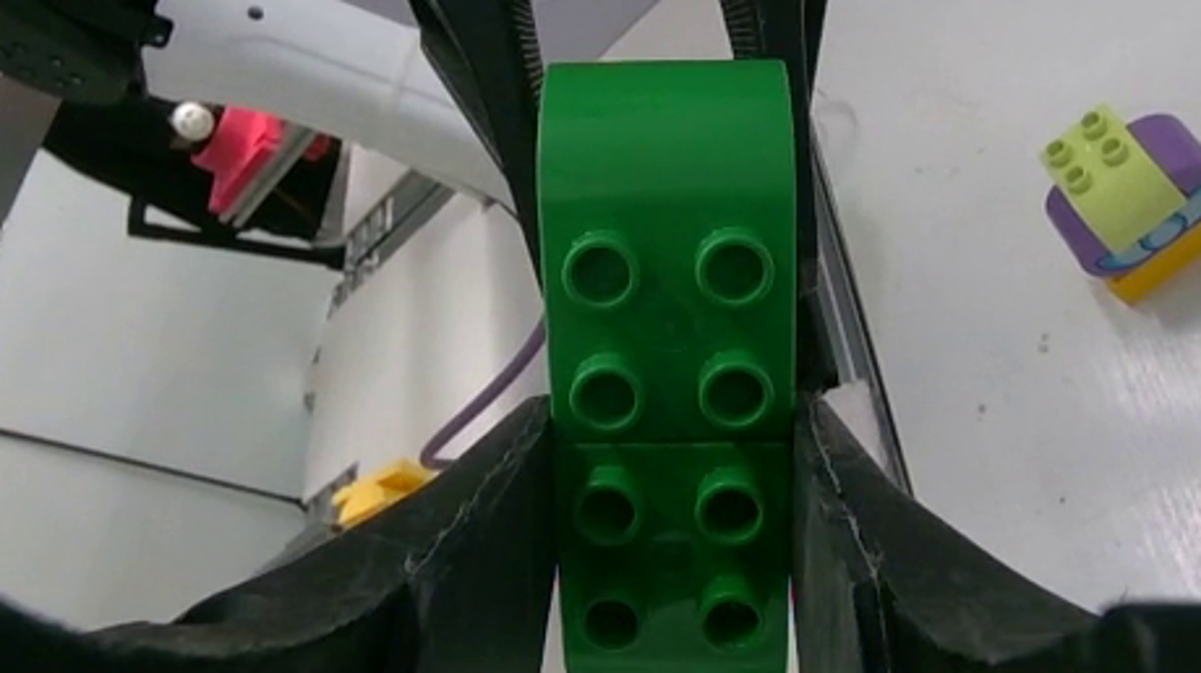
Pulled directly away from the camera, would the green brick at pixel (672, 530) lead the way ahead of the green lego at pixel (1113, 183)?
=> no
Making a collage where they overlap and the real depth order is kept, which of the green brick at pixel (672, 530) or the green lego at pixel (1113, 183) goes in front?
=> the green brick
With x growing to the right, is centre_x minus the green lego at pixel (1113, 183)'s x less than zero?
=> yes
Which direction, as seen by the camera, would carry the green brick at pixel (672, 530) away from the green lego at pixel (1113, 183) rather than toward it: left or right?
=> left
